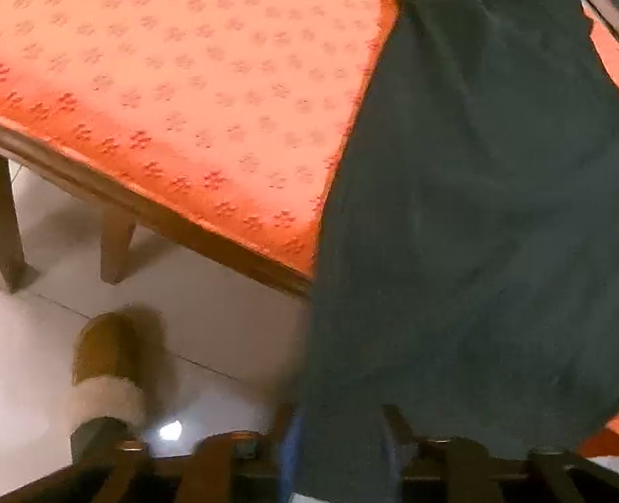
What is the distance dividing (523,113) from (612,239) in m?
0.154

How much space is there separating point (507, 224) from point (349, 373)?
16.8cm

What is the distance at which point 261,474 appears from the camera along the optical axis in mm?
87

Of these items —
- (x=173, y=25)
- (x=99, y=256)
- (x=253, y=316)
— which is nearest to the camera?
(x=173, y=25)

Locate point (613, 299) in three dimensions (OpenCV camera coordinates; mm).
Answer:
(278, 40, 401)

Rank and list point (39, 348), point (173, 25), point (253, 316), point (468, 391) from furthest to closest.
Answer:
point (253, 316)
point (39, 348)
point (468, 391)
point (173, 25)

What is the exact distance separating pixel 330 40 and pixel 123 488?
313mm

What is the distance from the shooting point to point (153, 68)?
0.831 ft

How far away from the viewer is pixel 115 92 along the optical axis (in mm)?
239

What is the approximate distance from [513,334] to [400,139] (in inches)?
6.10

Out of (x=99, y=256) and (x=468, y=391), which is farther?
(x=99, y=256)

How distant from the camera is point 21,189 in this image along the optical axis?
0.863 metres

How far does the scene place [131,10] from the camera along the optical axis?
0.257 m

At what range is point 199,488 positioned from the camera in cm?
7.7

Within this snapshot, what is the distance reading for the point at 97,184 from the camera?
249 millimetres

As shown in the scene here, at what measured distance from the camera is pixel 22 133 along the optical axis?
0.224 meters

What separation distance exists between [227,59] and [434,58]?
0.165 metres

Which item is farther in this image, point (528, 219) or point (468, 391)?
point (528, 219)

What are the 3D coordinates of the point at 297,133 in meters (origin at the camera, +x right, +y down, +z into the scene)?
(-0.007, -0.068, 0.286)

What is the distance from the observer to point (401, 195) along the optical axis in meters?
0.304

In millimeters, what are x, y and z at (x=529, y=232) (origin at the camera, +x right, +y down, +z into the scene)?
(167, -16, 360)

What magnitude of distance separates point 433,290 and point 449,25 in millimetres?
227

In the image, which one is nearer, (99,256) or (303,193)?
(303,193)
